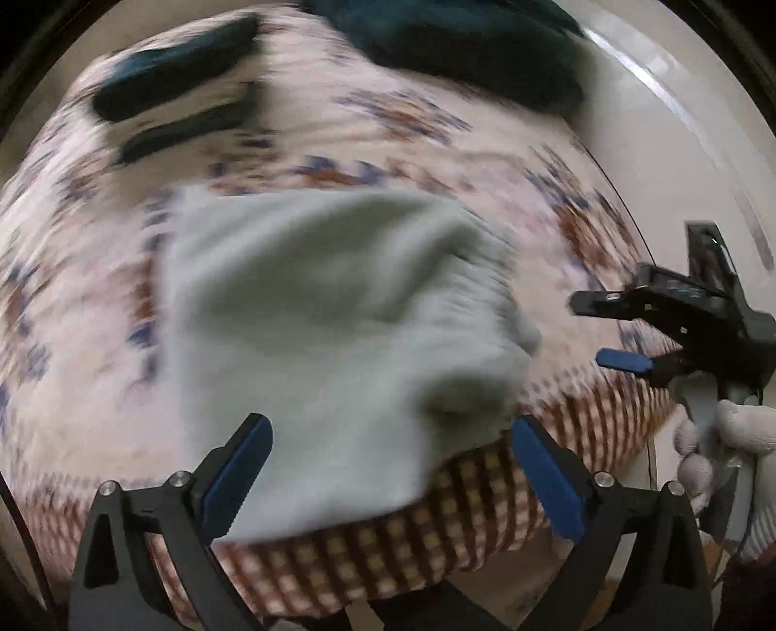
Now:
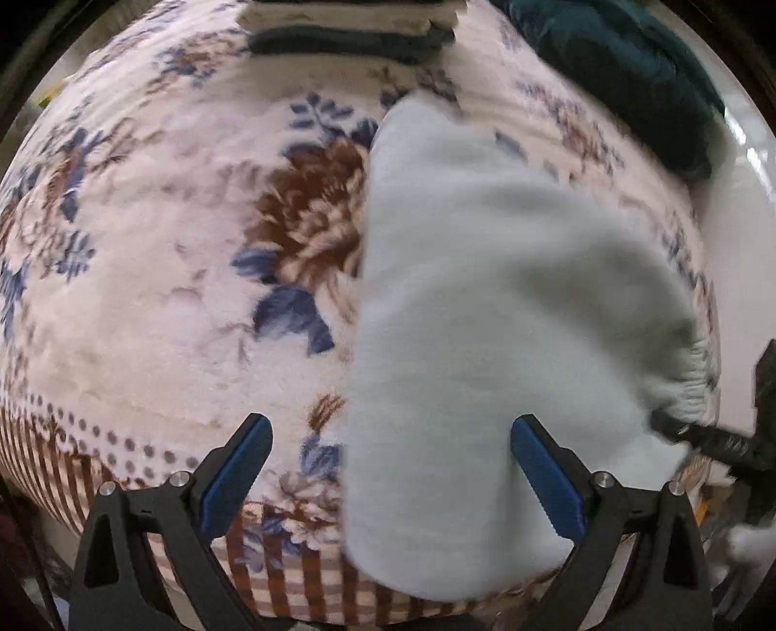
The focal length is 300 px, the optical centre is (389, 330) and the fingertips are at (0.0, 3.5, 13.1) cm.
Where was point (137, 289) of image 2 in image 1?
[79, 375]
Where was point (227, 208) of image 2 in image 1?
[118, 302]
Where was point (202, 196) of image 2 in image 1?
[103, 298]
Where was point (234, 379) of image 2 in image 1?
[143, 419]
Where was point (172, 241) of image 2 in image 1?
[92, 336]
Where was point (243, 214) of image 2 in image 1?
[128, 303]
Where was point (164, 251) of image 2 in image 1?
[88, 344]
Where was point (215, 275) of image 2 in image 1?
[119, 351]
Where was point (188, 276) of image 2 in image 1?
[105, 357]
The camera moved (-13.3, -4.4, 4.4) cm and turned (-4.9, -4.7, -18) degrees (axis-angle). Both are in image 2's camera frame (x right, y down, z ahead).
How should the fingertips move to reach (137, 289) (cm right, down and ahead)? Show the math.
Same point in image 1: (79, 375)
Lens distortion: too large to triangulate
Depth by eye ≈ 18.8 cm
Right of the camera ≈ -21.6 cm
Down from the camera ≈ -3.5 cm
From the fingertips = (right, down, depth) − fingertips = (-21.6, -3.5, 18.8) − (0.0, 3.5, 13.1) = (-21.6, -7.0, 5.7) cm
Between the fingers? no
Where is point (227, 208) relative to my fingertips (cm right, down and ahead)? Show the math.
Same point in image 1: (118, 302)
Lens distortion: too large to triangulate
Depth by eye ≈ 21.9 cm
Right of the camera ≈ -14.1 cm
Down from the camera ≈ -10.6 cm
From the fingertips = (right, down, depth) − fingertips = (-14.1, -10.6, 21.9) − (0.0, 3.5, 13.1) = (-14.1, -14.1, 8.8) cm
Between the fingers? no
